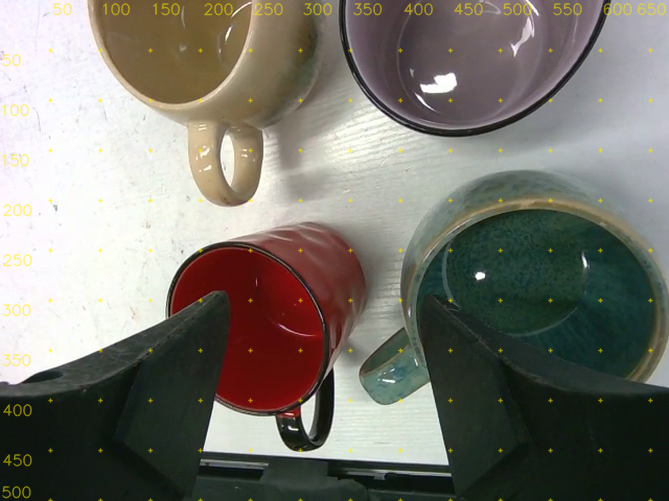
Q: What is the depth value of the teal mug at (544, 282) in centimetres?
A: 22.0 centimeters
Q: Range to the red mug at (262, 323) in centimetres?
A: 27.3 centimeters
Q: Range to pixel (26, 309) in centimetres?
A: 37.4 centimeters
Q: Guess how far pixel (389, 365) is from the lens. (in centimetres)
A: 19.6 centimeters
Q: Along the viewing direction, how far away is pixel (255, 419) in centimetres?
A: 31.5 centimeters
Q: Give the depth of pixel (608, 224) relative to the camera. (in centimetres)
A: 13.8 centimeters
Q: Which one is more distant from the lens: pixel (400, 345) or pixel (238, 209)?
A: pixel (238, 209)
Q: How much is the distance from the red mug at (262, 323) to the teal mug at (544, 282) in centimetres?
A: 17.2 centimeters
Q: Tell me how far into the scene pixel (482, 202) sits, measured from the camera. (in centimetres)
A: 15.6 centimeters
